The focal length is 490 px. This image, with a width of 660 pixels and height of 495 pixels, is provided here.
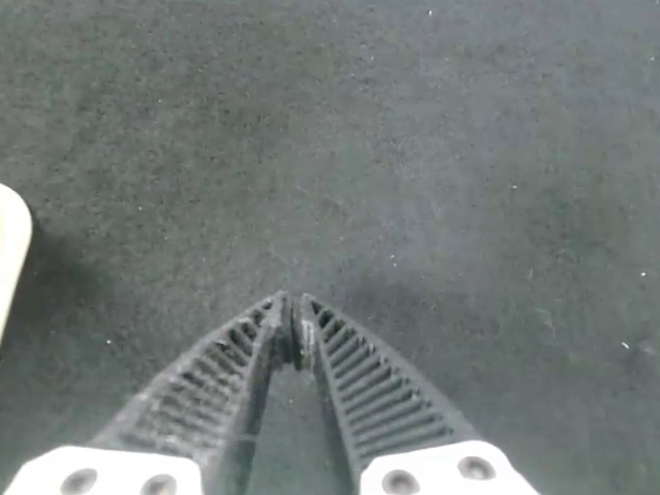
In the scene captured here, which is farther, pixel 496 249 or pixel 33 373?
pixel 496 249

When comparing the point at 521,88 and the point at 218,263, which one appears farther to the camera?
the point at 521,88

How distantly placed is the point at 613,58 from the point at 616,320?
112 millimetres

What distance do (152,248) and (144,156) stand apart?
0.035m

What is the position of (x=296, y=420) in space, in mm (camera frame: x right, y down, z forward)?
(-11, 55, 156)

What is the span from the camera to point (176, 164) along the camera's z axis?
17.6cm

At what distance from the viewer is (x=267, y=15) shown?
0.198 m

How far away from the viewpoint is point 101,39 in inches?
7.38

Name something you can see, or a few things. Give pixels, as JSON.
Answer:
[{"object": "basket", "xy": [3, 261]}]

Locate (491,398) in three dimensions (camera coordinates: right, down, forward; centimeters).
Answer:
(5.4, 5.0, 16.4)

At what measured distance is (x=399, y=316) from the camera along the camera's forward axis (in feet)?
0.553

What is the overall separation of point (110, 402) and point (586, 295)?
165mm

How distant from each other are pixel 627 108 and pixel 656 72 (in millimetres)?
25

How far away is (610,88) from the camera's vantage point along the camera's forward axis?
0.203 metres

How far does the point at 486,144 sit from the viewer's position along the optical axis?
19.1 cm

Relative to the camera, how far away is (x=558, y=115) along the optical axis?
0.647ft

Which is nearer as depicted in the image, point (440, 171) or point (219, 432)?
point (219, 432)

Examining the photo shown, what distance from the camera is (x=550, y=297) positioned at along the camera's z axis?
176 millimetres
